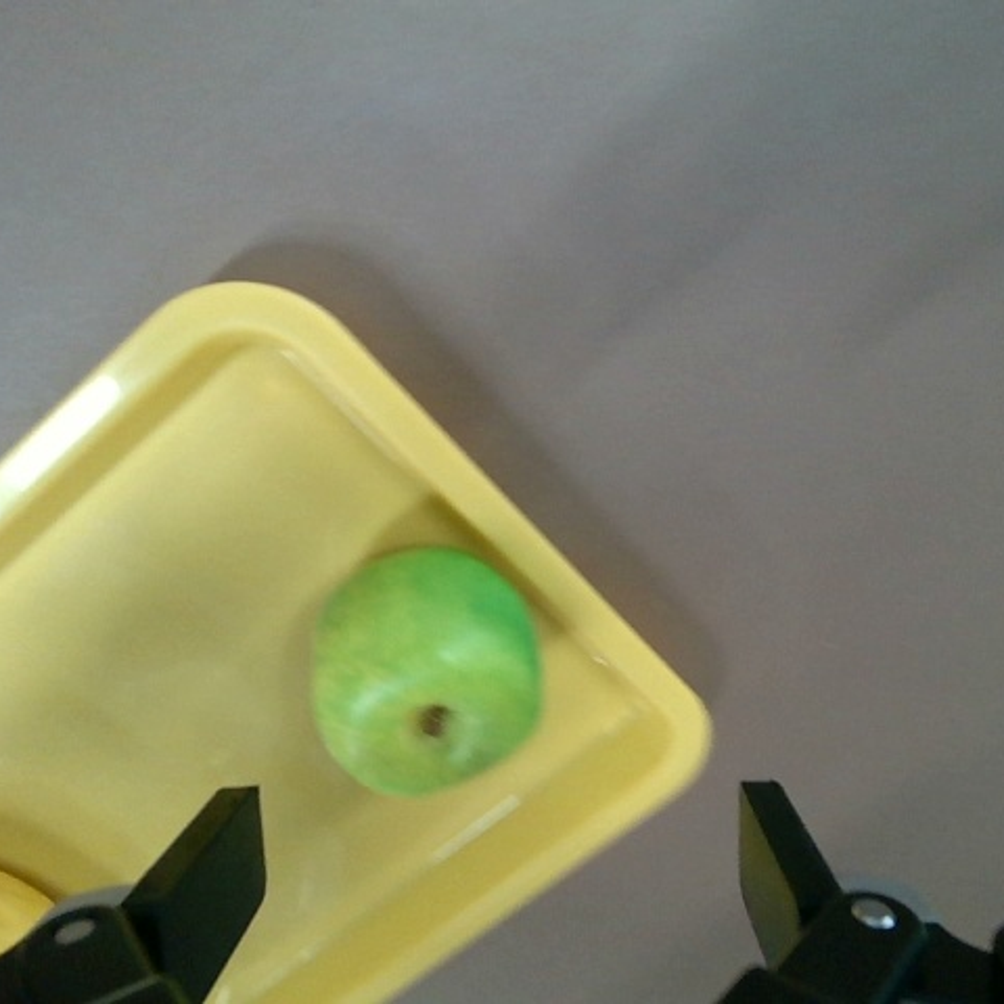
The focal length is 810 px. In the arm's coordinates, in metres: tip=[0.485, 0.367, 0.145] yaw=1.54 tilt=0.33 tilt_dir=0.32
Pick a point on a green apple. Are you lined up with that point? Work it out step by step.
Green apple: pixel (427, 659)
Where the gripper would land: (477, 538)
Error right in the picture ~ -0.016 m
Error up in the picture ~ -0.018 m
Picture right, in the arm's axes = (cos(yaw), sin(yaw)) = (cos(1.54), sin(1.54)) = (0.031, 1.000)
Picture up, in the arm's axes = (-sin(yaw), cos(yaw)) = (-1.000, 0.031)
Move = error right * picture right + error up * picture up = -0.016 * (0.031, 1.000) + (-0.018) * (-1.000, 0.031) = (0.018, -0.017) m
Target = tip + move = (0.485, 0.367) + (0.018, -0.017) = (0.503, 0.350) m
Distance to move = sqrt(0.018**2 + (-0.017)**2) = 0.025 m
Lined up (within 0.02 m)? 0.025 >= 0.02, so no
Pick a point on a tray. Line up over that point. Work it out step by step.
Tray: pixel (97, 628)
Where the gripper would land: (477, 538)
Error right in the picture ~ -0.139 m
Error up in the picture ~ -0.038 m
Picture right, in the arm's axes = (cos(yaw), sin(yaw)) = (cos(1.54), sin(1.54)) = (0.031, 1.000)
Picture up, in the arm's axes = (-sin(yaw), cos(yaw)) = (-1.000, 0.031)
Move = error right * picture right + error up * picture up = -0.139 * (0.031, 1.000) + (-0.038) * (-1.000, 0.031) = (0.034, -0.140) m
Target = tip + move = (0.485, 0.367) + (0.034, -0.140) = (0.519, 0.227) m
Distance to move = sqrt(0.034**2 + (-0.140)**2) = 0.144 m
Lined up already (within 0.02 m)? 0.144 >= 0.02, so no
